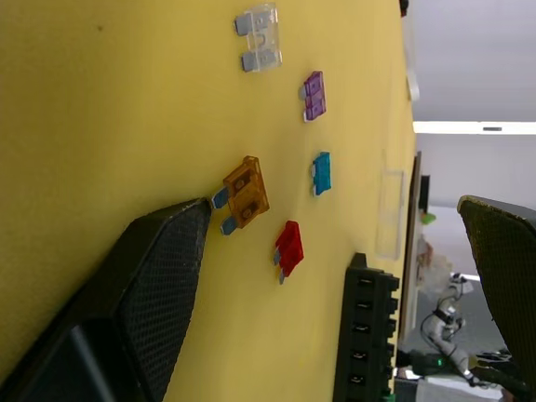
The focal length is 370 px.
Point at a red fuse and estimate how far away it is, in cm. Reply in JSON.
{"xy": [288, 246], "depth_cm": 14.0}
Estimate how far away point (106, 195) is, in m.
0.07
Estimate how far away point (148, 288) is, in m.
0.06
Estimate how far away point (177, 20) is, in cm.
8.2
